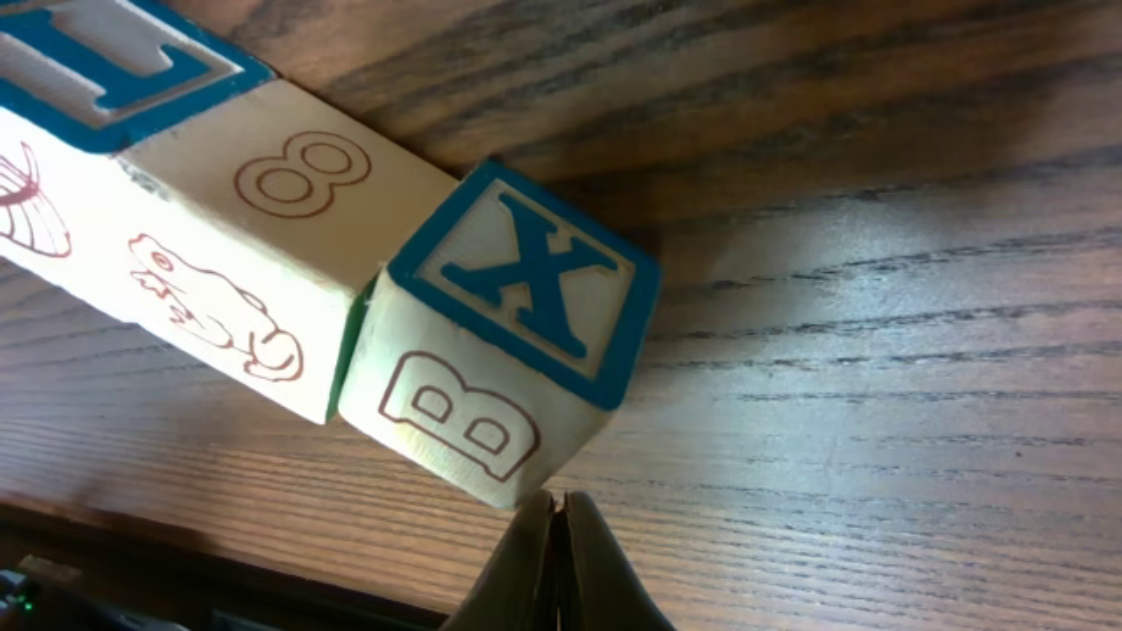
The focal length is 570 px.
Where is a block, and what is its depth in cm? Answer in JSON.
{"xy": [512, 304], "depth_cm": 6.8}
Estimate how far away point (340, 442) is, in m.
0.147
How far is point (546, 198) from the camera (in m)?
0.080
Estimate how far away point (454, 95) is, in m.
0.076
